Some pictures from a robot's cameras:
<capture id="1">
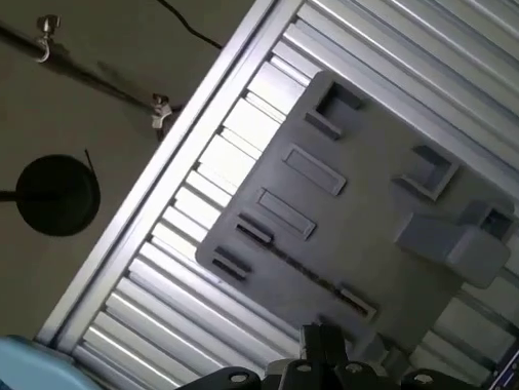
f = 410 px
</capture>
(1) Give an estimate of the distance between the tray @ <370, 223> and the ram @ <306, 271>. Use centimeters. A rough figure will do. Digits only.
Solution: 7
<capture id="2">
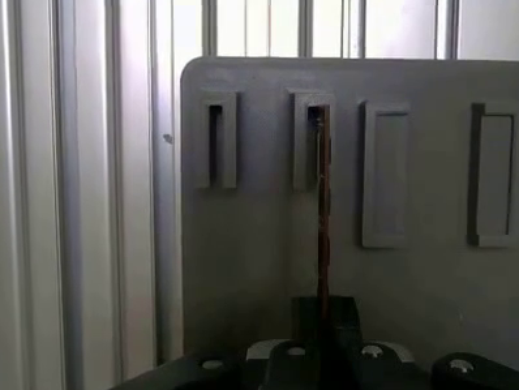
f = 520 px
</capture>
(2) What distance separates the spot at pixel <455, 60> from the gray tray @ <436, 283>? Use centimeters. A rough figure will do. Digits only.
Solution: 9
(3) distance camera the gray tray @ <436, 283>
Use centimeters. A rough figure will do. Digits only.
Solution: 22
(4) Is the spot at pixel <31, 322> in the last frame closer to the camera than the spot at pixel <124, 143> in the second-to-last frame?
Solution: yep
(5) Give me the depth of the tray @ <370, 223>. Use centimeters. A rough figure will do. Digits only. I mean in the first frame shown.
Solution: 36
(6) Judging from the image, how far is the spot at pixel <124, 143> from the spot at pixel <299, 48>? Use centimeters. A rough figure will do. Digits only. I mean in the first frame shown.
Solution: 94
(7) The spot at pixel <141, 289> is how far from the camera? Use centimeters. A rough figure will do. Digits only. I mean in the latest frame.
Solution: 23
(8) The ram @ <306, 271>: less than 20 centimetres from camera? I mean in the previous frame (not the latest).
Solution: nope
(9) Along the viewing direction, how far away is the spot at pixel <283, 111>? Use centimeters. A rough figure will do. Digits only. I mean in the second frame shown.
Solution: 20
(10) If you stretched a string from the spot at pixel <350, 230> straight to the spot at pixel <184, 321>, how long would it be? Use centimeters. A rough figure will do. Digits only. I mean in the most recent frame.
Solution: 8
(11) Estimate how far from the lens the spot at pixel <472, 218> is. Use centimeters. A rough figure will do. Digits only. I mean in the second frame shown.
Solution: 21
